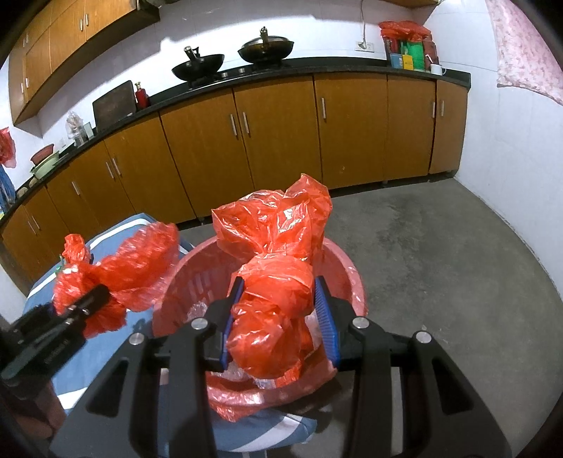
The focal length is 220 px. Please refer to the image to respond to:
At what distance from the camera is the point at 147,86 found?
1079mm

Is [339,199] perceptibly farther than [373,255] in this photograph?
Yes

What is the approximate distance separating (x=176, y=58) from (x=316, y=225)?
1.64 m

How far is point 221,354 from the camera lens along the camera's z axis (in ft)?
0.21

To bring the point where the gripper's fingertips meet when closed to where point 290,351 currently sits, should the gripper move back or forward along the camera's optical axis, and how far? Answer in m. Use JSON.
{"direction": "back", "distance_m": 0.036}

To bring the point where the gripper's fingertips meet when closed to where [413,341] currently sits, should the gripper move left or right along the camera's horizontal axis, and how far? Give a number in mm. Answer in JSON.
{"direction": "right", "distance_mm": 50}

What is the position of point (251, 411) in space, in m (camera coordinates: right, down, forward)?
(-0.028, 0.178, 0.155)

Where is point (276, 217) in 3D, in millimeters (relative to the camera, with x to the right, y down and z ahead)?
(-3, -8, 142)

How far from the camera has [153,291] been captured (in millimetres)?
169

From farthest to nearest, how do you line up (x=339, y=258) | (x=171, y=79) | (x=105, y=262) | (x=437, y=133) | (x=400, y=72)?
(x=171, y=79), (x=437, y=133), (x=400, y=72), (x=339, y=258), (x=105, y=262)

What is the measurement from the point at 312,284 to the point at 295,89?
0.99 meters

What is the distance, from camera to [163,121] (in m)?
0.83

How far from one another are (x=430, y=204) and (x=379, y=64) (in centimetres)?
111.8

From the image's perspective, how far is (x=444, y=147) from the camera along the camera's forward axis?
105.1 centimetres

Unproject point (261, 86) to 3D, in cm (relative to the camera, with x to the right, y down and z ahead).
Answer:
(-8.5, -64.3, 81.5)

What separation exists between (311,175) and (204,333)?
113.4cm

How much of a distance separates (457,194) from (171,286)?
5.355 feet

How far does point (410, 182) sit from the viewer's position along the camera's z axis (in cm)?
126.7

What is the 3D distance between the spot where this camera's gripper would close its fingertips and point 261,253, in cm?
2.6

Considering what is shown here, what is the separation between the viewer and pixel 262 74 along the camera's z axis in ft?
2.54

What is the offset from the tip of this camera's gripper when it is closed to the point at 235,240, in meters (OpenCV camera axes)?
(-0.031, -0.030, 0.013)

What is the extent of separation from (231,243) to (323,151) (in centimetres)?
102.8

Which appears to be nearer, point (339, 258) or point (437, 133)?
point (339, 258)

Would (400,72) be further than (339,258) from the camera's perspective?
Yes

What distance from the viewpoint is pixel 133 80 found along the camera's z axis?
3.342 feet

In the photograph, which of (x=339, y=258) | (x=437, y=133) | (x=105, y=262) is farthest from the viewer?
(x=437, y=133)

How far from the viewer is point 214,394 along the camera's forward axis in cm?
15.7
